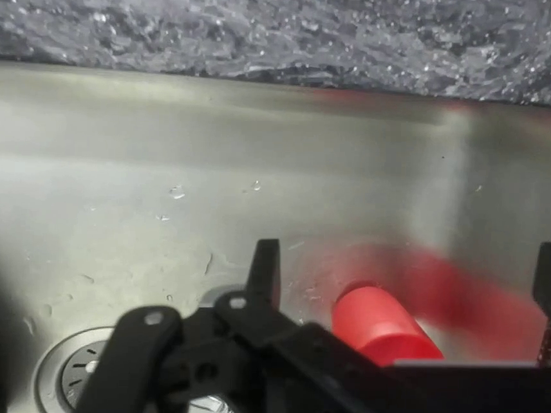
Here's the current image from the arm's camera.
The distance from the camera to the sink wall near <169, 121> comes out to 32.9 cm.
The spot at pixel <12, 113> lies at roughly 32.3 cm from the camera.
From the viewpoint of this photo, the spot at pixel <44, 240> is 35.7 cm away.
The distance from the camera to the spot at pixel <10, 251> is 35.9 cm.
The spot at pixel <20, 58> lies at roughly 17.0 cm from the camera.
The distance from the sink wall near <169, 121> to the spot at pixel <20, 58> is 16.0 cm.
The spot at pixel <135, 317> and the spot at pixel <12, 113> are 26.7 cm apart.
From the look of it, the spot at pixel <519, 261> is 27.8 cm from the camera.
